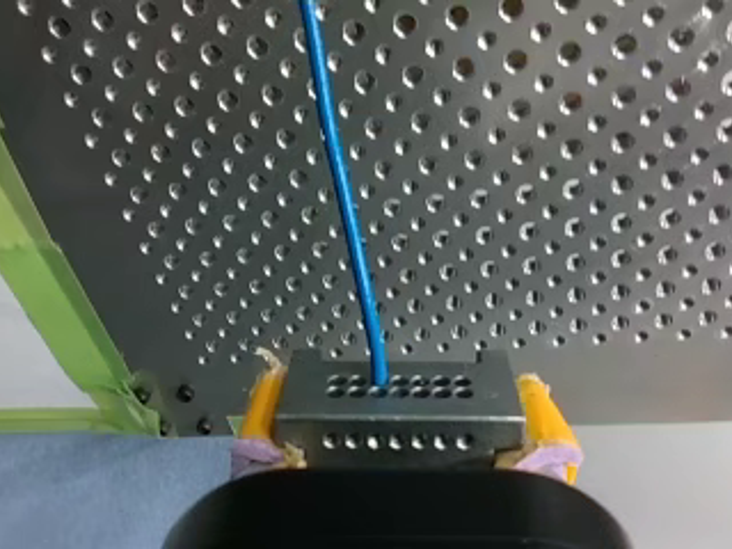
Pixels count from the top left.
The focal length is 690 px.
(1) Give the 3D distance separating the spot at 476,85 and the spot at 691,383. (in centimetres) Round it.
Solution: ~19 cm
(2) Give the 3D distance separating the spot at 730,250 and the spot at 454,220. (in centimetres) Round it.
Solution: ~12 cm
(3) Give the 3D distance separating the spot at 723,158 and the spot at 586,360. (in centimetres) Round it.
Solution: ~12 cm
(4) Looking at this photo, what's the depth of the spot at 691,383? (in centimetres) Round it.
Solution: ~34 cm
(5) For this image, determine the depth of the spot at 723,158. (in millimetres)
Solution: ~265 mm
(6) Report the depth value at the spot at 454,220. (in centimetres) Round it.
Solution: ~31 cm
